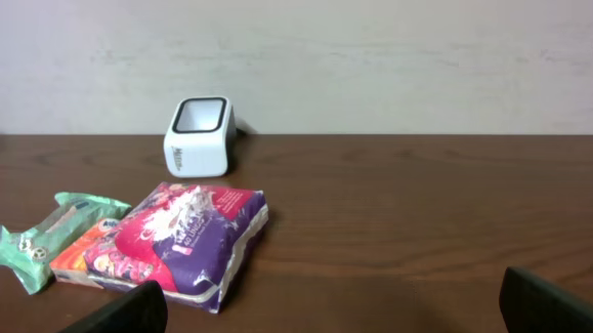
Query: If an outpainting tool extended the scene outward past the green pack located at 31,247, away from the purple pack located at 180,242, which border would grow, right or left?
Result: Left
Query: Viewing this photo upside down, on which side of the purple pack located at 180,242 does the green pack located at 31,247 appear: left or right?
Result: Right
